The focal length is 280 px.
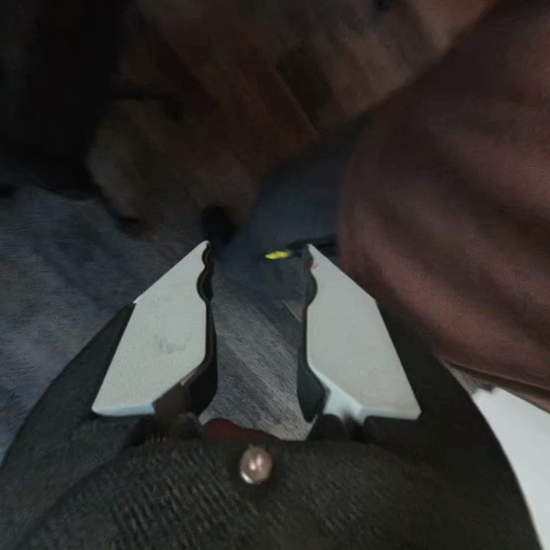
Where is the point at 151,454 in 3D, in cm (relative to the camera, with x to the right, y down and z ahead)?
(-2.3, 3.3, 5.0)

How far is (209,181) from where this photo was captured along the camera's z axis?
0.897 m

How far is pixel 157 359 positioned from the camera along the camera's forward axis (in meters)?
0.072

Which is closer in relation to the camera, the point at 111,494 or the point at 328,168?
the point at 111,494

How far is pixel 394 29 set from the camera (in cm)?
109.7

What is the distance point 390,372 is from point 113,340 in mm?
76

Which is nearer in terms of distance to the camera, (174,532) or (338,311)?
(174,532)

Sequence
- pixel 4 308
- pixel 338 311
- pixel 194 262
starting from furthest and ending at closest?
pixel 4 308 > pixel 194 262 > pixel 338 311

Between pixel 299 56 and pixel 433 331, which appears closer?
pixel 433 331

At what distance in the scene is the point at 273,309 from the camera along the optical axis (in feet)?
3.287

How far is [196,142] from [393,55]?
86.9 cm

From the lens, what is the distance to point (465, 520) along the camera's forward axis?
0.153 feet

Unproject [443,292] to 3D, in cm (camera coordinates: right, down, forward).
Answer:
(10.1, 1.0, 17.3)

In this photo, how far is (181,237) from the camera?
34.40 inches

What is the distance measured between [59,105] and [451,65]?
0.418m

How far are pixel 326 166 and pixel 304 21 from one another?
3.333 feet

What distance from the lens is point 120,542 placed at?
4.0 centimetres

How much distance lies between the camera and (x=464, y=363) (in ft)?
0.616

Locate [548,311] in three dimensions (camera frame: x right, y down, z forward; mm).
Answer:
(127, 17, 137)

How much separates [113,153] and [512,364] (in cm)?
97.3

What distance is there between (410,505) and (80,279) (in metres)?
0.949

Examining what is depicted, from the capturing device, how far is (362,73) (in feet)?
3.491

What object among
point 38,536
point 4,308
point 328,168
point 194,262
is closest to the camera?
point 38,536
